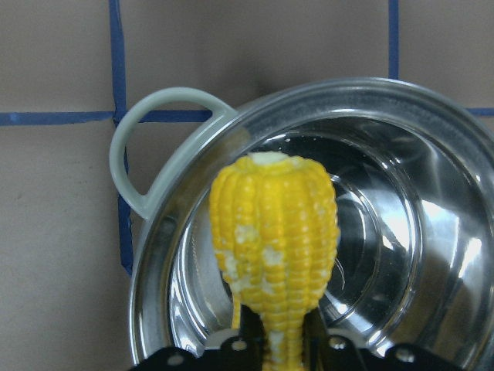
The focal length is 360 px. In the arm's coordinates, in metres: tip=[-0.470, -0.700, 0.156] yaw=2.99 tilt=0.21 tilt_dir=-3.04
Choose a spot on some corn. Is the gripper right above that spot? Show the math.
Corn: at (275, 229)
Spot straight below the gripper: (276, 315)
Gap right in the picture ≈ -0.008 m
Gap up in the picture ≈ 0.043 m
Picture right, in the arm's axes = (cos(yaw), sin(yaw)) = (cos(2.99), sin(2.99)) = (-0.989, 0.151)
Picture up, in the arm's axes = (-sin(yaw), cos(yaw)) = (-0.151, -0.989)
Move = gap right · picture right + gap up · picture up = -0.008 · (-0.989, 0.151) + 0.043 · (-0.151, -0.989) = (0.001, -0.044) m
New position = tip + move = (-0.470, -0.700) + (0.001, -0.044) = (-0.469, -0.744) m
Length of the move = √(0.001² + (-0.044)²) = 0.044 m
Lined up (within 0.02 m)? 0.044 ≥ 0.02, so no
